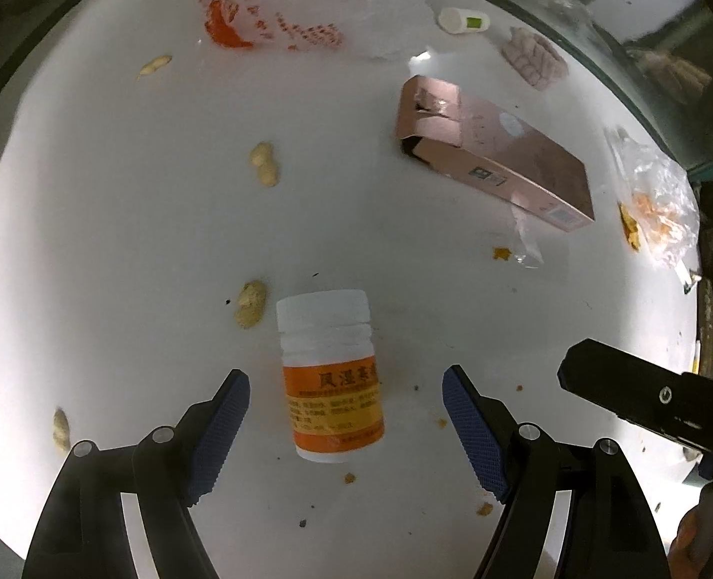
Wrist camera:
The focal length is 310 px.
Check whether the camera can see a white pill bottle.
Yes.
Give an estimate of the distance between the surface at (349,56) and the pink-brown carton at (498,163).
141mm.
How far does the surface at (503,477) lie from the point of view of this shot?
61mm.
Can you measure the surface at (582,363) to the surface at (399,70)?
237mm.
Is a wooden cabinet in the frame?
No.
